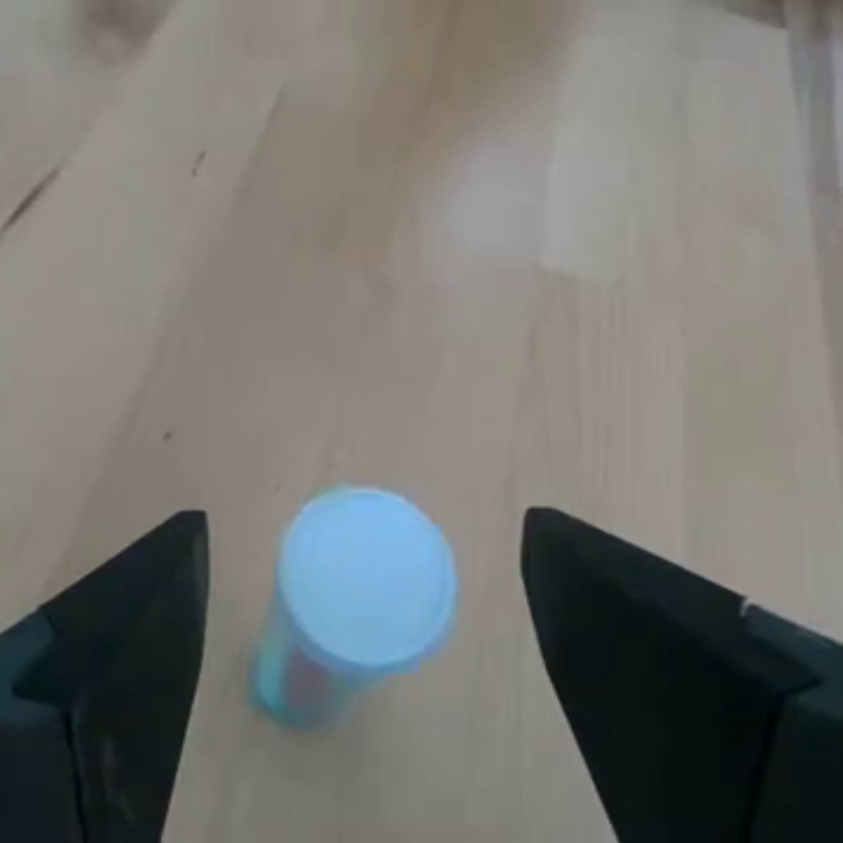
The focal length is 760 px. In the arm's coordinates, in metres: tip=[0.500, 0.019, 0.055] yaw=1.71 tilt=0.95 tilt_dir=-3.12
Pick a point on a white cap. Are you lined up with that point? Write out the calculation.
White cap: at (366, 584)
Going straight down, the gripper lands at: (382, 549)
Error right in the image ≈ -0.003 m
Error up in the image ≈ -0.006 m
Image right, in the arm's axes = (cos(yaw), sin(yaw)) = (cos(1.71), sin(1.71)) = (-0.139, 0.990)
Image up, in the arm's axes = (-sin(yaw), cos(yaw)) = (-0.990, -0.139)
Move = error right * image right + error up * image up = -0.003 * (-0.139, 0.990) + (-0.006) * (-0.990, -0.139) = (0.006, -0.002) m
Goal = tip + move = (0.500, 0.019) + (0.006, -0.002) = (0.506, 0.017) m
Distance to move = sqrt(0.006^2 + (-0.002)^2) = 0.006 m
Lined up (within 0.02 m)? 0.006 < 0.02, so yes
